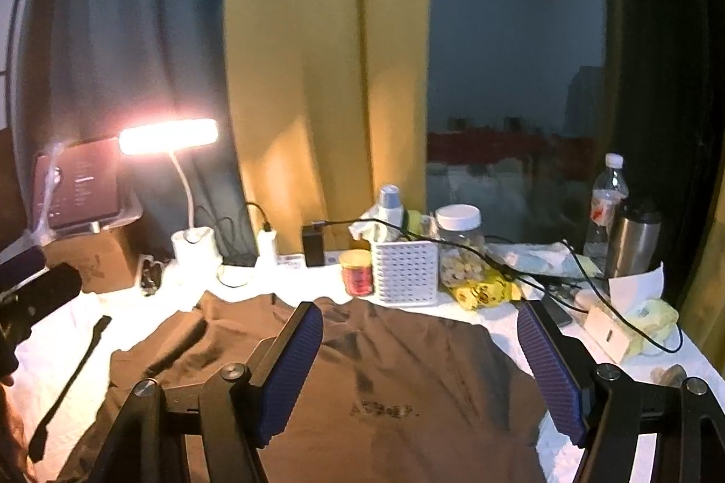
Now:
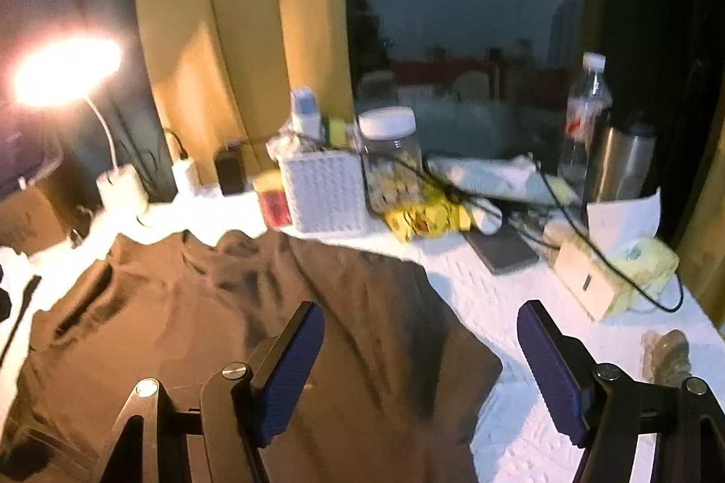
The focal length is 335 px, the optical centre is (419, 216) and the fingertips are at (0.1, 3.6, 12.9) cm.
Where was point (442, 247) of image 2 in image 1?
[499, 314]
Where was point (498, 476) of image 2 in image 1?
[556, 469]
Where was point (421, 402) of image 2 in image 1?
[500, 422]
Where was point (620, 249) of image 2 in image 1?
[633, 310]
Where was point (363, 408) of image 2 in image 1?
[459, 428]
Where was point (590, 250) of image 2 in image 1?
[611, 312]
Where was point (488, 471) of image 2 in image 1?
[549, 465]
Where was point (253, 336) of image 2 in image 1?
[361, 382]
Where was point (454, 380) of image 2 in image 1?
[521, 405]
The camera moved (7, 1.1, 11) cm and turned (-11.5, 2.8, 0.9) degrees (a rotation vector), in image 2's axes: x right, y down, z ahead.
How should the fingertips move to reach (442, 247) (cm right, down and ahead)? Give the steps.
Match in image 1: (499, 314)
Lens distortion: too large to triangulate
Depth by eye ~ 39.1 cm
Right of the camera = (x - centre x) * depth / focal length = (442 - 419) * 39.1 / 335 = 2.7 cm
Down from the camera = (y - centre y) * depth / focal length = (247 - 216) * 39.1 / 335 = 3.6 cm
Offset = (right, down, depth) - fingertips = (2.7, 3.6, 39.1) - (0.1, 3.6, 12.9) = (2.6, 0.0, 26.2) cm
Between the fingers? no
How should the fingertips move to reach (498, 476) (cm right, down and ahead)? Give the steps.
Match in image 1: (556, 469)
Lens distortion: too large to triangulate
Depth by eye ~ 17.7 cm
Right of the camera ~ 5.6 cm
Down from the camera ~ 18.3 cm
Offset = (right, down, depth) - fingertips = (5.6, 18.3, 17.7) - (0.1, 3.6, 12.9) = (5.5, 14.7, 4.8) cm
Between the fingers? no
